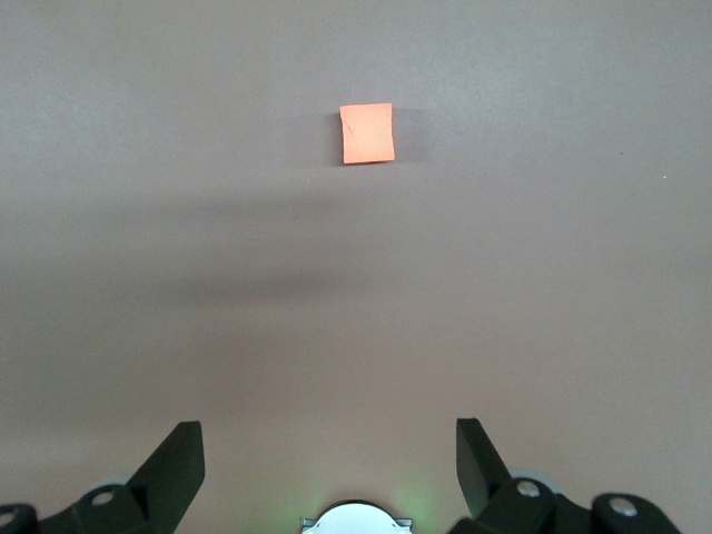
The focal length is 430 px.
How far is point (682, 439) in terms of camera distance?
658mm

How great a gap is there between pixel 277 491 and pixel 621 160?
706 millimetres

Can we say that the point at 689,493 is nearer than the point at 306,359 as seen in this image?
No

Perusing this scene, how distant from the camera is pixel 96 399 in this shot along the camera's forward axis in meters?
0.66

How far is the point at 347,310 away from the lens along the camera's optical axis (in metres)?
0.61

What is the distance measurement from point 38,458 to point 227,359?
373 millimetres

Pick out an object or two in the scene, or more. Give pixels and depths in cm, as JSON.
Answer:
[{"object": "orange block", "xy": [367, 132], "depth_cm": 50.2}]

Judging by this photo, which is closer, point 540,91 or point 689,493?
point 540,91

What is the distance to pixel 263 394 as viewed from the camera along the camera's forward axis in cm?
65.5

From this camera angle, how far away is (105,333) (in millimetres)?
633

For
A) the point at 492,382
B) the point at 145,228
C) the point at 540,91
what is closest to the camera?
the point at 540,91

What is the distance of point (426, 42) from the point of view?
20.26 inches

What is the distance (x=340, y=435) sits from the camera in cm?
67.2

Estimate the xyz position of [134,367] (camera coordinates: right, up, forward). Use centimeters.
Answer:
(-34.0, -15.0, 64.7)

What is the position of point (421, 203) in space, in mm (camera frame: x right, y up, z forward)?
(82, 87, 569)

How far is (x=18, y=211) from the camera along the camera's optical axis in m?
0.58

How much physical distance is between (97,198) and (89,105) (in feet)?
0.39

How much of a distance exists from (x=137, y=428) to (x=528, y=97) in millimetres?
743
